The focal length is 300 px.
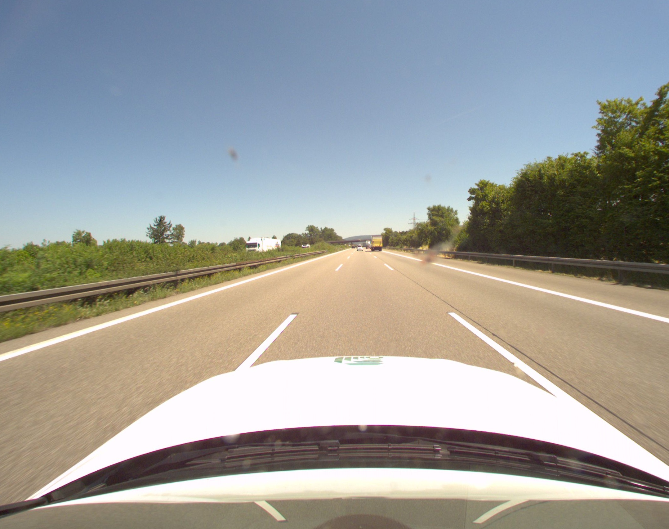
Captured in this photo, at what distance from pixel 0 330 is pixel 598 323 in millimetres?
10529

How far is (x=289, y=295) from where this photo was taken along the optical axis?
31.6ft

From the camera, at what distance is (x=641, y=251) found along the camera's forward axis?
41.8ft

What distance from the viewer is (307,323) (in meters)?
6.22

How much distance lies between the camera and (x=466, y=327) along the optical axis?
17.6ft

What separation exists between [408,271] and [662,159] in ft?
40.3

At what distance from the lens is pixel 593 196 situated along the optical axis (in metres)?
15.1

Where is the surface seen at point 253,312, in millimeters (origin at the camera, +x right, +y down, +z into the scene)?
(-1854, 1070, 7198)

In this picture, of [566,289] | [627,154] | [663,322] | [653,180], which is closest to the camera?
[663,322]

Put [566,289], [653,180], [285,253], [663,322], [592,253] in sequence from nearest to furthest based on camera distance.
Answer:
[663,322] < [566,289] < [653,180] < [592,253] < [285,253]

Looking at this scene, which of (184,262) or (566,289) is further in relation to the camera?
(184,262)

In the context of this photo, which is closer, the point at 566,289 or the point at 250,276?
the point at 566,289

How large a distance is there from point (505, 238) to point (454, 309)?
2132 centimetres

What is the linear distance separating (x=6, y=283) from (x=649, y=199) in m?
21.4

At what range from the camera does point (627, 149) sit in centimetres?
1273

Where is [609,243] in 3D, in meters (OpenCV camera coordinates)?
(14.02, -1.04, 14.33)

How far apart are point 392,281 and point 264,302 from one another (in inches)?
227

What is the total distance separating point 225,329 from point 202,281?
703cm

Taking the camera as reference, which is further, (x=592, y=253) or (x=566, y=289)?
(x=592, y=253)

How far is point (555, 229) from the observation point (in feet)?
57.5

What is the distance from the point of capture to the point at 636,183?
12401 mm

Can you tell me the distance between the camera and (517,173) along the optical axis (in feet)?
71.7

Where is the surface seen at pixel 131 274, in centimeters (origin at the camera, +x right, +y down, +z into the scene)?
(-591, 25, 932)
